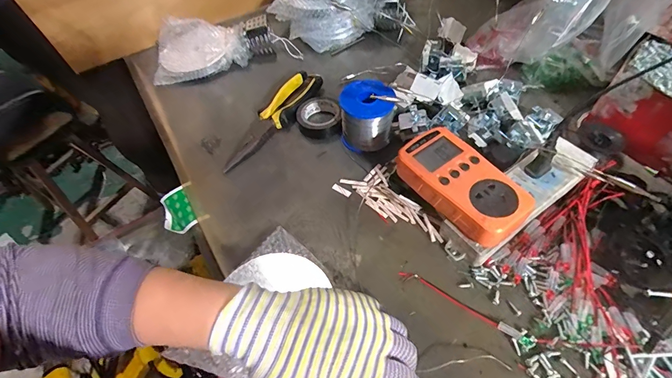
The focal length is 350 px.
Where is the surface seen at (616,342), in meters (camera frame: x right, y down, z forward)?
(0.239, 0.131, 0.299)

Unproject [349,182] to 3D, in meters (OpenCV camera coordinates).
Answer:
(0.016, -0.007, 0.422)

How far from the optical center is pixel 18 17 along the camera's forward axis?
0.407m

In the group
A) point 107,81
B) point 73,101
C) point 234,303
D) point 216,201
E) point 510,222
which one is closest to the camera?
point 234,303

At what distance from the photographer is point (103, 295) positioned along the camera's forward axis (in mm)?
281

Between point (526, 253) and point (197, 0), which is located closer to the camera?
point (526, 253)

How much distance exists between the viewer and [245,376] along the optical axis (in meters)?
0.286

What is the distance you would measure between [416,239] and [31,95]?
3.906 feet

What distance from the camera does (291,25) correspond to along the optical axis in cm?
58.0

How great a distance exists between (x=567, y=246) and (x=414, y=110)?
0.223 meters

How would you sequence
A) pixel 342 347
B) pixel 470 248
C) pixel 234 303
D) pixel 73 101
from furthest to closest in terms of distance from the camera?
pixel 73 101 > pixel 470 248 > pixel 234 303 > pixel 342 347

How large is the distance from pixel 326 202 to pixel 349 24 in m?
0.334

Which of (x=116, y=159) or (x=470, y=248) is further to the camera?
(x=116, y=159)

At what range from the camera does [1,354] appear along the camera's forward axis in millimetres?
257

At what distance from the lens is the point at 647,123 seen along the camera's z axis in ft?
1.275

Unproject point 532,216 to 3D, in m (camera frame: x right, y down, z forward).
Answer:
(0.199, 0.028, 0.356)

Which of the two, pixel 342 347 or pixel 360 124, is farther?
pixel 360 124

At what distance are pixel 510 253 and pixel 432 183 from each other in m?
0.106

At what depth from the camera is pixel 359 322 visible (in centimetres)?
26.8

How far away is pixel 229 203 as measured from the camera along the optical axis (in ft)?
1.354

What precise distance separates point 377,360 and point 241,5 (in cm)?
82.9

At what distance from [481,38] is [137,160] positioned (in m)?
1.007

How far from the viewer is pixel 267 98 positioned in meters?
0.507
